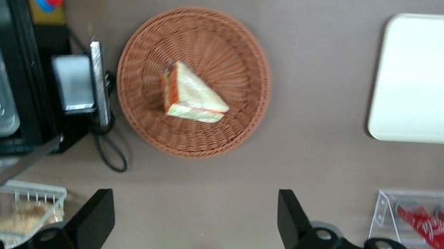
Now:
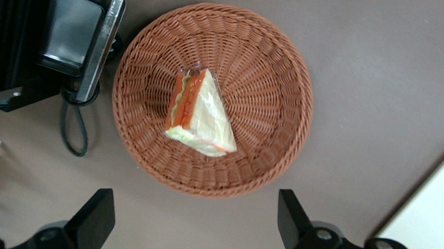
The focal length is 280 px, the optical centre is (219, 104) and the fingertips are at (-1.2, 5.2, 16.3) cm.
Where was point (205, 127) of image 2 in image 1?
[192, 97]
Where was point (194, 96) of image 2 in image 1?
[175, 81]
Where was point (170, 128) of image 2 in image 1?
[168, 110]
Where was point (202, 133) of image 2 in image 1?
[192, 103]
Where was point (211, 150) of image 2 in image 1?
[210, 115]
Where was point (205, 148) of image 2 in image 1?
[204, 116]
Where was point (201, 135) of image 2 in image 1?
[191, 104]
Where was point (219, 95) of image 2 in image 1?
[196, 75]
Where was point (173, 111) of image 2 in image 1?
[167, 98]
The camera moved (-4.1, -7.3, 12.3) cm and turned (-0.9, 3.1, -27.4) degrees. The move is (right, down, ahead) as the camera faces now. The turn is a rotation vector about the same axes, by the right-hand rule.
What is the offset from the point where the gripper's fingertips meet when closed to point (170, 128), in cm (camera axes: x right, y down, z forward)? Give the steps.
In image 1: (168, 110)
Lens distortion: small
Corrected for the turn = (168, 110) rotated by (0.9, -3.1, 27.4) degrees = (157, 78)
Disparity in y = 78 - 128 = -50 px
Pixels from centre = 78 - 104 = -26 px
Depth = (focal length × move down - pixels from centre × move ahead) / disparity = (280 × (-7.3) - (-26) × 12.3) / (-50) = (-2044 - (-319.8)) / (-50) = -1724.2 / (-50) = 34.5 cm
Right of the camera = (x - centre x) × depth / focal length = (170 - 219) × 34.5 / 280 = -6.0 cm
Down from the camera = (y - centre y) × depth / focal length = (128 - 104) × 34.5 / 280 = 3.0 cm
From the fingertips = (right, down, depth) - fingertips = (-6.0, 3.0, 34.5) - (-1.2, 5.2, 16.3) = (-4.8, -2.2, 18.2) cm
Would closing now pinch that exact spot? no
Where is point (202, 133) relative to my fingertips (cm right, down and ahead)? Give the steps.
In image 1: (192, 103)
Lens distortion: small
Corrected for the turn = (192, 103) rotated by (0.9, -3.1, 27.4) degrees = (182, 83)
Disparity in y = 83 - 133 = -50 px
Pixels from centre = 83 - 104 = -21 px
Depth = (focal length × move down - pixels from centre × move ahead) / disparity = (280 × (-7.3) - (-21) × 12.3) / (-50) = (-2044 - (-258.3)) / (-50) = -1785.7 / (-50) = 35.7 cm
Right of the camera = (x - centre x) × depth / focal length = (202 - 219) × 35.7 / 280 = -2.2 cm
Down from the camera = (y - centre y) × depth / focal length = (133 - 104) × 35.7 / 280 = 3.7 cm
From the fingertips = (right, down, depth) - fingertips = (-2.2, 3.7, 35.7) - (-1.2, 5.2, 16.3) = (-1.0, -1.5, 19.4) cm
Would closing now pinch that exact spot? no
